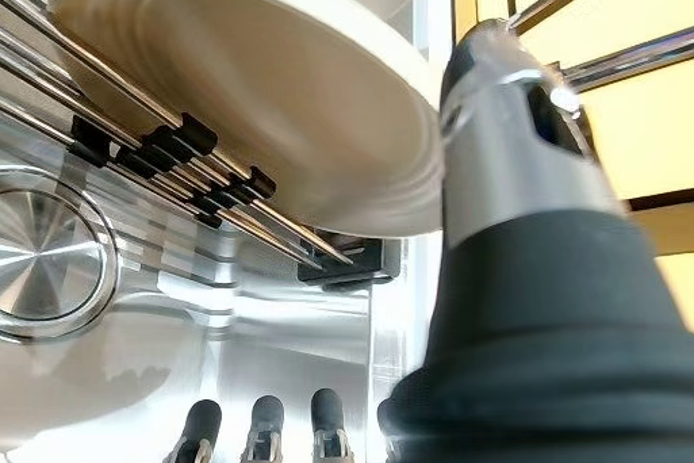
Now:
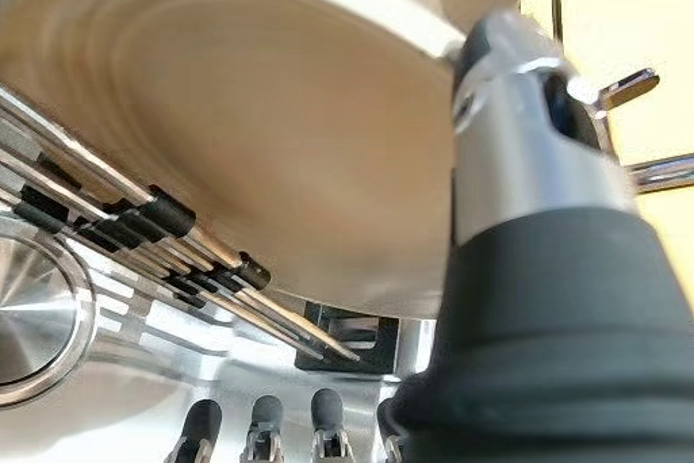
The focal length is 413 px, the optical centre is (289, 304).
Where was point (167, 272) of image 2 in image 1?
[190, 194]
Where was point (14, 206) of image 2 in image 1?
[66, 144]
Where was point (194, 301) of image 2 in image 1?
[211, 220]
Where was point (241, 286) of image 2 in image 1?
[252, 196]
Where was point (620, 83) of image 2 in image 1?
out of view
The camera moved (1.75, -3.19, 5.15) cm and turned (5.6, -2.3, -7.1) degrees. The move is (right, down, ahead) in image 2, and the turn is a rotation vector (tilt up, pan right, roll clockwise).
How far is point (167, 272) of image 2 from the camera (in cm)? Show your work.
Match in image 1: (190, 194)
Lens distortion: small
With the camera's turn undone = (190, 194) rotated by (-5.6, 2.3, 7.1) degrees = (221, 227)
Disparity in x = 221 − 167 = 54 px
Pixels from centre = 221 − 289 = -68 px
Depth = (focal length × move right − pixels from centre × move ahead) / disparity = (413 × 1.75 − (-68) × 5.15) / 54 = (722.75 − (-350.2)) / 54 = 1072.95 / 54 = 19.9 cm
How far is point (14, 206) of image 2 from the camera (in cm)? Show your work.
Match in image 1: (66, 144)
Lens distortion: small
With the camera's turn undone = (66, 144) rotated by (-5.6, 2.3, 7.1) degrees = (112, 168)
Disparity in x = 112 − 14 = 98 px
Pixels from centre = 112 − 289 = -177 px
Depth = (focal length × move right − pixels from centre × move ahead) / disparity = (413 × 1.75 − (-177) × 5.15) / 98 = (722.75 − (-911.55)) / 98 = 1634.3 / 98 = 16.7 cm
